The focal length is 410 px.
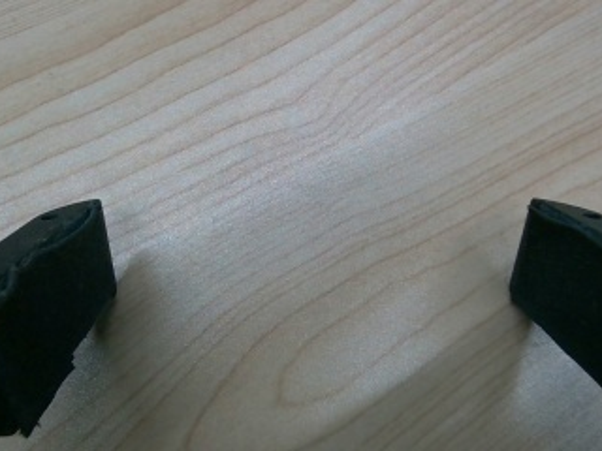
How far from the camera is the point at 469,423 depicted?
0.086m

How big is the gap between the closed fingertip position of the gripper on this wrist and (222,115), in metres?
0.042

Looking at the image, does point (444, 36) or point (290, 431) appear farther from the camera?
point (444, 36)

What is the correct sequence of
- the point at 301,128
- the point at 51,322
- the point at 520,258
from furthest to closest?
1. the point at 301,128
2. the point at 520,258
3. the point at 51,322

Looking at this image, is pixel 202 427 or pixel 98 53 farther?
pixel 98 53

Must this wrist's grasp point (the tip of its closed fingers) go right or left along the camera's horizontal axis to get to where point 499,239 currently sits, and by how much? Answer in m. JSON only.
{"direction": "right", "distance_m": 0.043}

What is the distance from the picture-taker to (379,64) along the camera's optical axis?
12.2 cm

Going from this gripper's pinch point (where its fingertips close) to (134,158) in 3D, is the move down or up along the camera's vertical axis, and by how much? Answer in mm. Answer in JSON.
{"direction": "up", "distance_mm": 20}

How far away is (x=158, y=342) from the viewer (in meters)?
0.088

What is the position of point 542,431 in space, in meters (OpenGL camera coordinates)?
(0.050, -0.043, -0.086)

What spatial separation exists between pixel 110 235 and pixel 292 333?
50mm

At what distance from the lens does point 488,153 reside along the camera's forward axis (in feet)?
0.367

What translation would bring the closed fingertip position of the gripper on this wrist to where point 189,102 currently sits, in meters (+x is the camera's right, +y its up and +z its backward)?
(-0.037, 0.037, -0.001)

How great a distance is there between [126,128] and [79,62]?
2.9 cm

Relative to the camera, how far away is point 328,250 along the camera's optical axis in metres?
0.099

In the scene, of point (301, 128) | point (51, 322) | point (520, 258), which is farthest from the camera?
point (301, 128)

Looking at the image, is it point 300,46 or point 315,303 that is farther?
point 300,46

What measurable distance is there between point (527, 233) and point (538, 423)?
4.1cm

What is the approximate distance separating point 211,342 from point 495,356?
0.205 feet

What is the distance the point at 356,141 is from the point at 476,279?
0.151 ft

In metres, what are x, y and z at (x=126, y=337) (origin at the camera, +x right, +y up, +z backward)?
(-0.039, -0.025, -0.088)

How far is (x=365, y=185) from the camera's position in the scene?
0.106m

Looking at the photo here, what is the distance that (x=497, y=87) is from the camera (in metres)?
0.121

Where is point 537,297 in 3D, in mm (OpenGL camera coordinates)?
(46, -14, -81)

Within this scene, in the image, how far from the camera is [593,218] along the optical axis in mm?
72

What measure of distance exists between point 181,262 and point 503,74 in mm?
106

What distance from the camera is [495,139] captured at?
113mm
